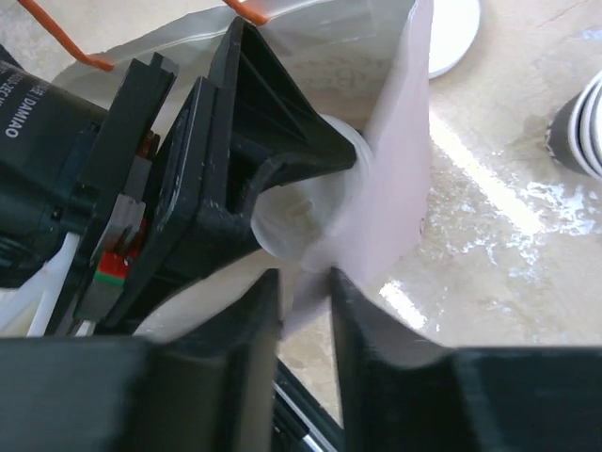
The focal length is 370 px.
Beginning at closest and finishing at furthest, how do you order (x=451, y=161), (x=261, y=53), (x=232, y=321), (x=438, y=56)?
(x=232, y=321) < (x=261, y=53) < (x=438, y=56) < (x=451, y=161)

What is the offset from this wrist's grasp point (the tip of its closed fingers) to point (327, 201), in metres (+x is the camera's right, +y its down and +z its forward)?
(0.011, -0.034, 0.041)

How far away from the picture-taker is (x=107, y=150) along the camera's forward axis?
0.100 metres

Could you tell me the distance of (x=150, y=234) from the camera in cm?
8.2

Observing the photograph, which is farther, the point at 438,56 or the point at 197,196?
the point at 438,56

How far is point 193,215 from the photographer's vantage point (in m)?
0.076

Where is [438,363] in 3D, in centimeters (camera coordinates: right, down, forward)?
(1.2, 1.2, 3.4)

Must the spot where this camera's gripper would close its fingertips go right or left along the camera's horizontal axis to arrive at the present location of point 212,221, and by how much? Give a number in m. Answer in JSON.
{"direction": "left", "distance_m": 0.019}

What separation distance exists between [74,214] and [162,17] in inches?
17.34

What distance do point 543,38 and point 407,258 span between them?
234mm

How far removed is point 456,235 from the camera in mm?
372

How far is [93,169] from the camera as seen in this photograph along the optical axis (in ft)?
0.306

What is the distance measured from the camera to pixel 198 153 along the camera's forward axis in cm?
8.4

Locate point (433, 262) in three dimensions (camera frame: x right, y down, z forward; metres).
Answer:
(0.129, 0.032, 0.383)

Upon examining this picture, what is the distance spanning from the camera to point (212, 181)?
82 mm

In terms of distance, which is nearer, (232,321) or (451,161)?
(232,321)

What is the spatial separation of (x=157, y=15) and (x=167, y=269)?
18.14 inches

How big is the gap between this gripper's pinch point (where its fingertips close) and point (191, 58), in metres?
0.107

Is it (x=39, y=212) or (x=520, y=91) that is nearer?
(x=39, y=212)

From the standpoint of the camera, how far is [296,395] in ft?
1.524

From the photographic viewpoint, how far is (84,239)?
0.292 feet

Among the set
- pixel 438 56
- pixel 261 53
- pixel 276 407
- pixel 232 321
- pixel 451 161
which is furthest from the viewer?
pixel 451 161

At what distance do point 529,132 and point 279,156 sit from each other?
31.3 cm

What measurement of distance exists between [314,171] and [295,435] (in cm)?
42.2

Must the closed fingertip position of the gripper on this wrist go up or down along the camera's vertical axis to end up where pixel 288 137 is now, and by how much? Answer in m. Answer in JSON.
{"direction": "up", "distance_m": 0.055}

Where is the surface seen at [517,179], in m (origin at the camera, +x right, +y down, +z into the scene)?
(0.198, -0.049, 0.347)
